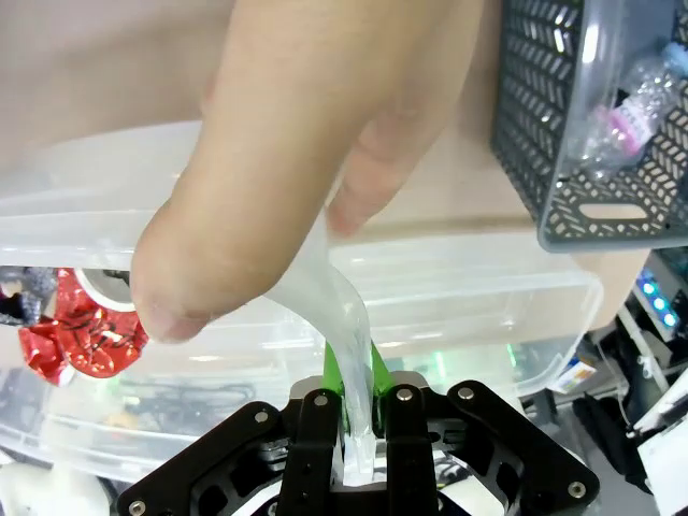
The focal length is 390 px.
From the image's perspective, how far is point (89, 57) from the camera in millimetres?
243

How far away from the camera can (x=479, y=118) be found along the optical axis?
30.9 centimetres

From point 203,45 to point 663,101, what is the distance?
398 mm

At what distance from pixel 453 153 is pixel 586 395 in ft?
8.451

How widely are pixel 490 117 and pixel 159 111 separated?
28.4 centimetres

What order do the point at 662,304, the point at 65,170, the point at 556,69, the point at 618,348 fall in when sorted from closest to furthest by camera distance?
the point at 556,69 → the point at 65,170 → the point at 662,304 → the point at 618,348

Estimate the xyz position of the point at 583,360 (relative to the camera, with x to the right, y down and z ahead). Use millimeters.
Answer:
(1045, 413, 1455)

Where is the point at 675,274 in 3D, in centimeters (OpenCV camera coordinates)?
(131.6, 3.4, 114.8)

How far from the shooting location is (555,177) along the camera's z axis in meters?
0.208

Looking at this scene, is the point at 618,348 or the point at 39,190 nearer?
the point at 39,190

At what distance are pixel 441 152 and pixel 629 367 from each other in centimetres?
243.9

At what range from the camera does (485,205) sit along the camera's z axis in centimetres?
37.1

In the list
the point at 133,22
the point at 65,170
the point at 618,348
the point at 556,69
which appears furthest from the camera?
the point at 618,348

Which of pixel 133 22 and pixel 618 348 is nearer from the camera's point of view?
pixel 133 22

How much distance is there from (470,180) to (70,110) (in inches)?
14.93

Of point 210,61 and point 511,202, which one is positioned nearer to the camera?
point 210,61

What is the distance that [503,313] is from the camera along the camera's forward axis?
48.5 centimetres

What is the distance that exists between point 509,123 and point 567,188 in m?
0.085

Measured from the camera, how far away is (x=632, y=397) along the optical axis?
178.5 cm

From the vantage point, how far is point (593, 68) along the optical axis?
0.883 ft

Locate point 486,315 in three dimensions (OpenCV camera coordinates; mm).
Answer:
(186, 64, 485)

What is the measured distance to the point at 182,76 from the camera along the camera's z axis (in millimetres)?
269

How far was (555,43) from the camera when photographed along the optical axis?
0.600 ft
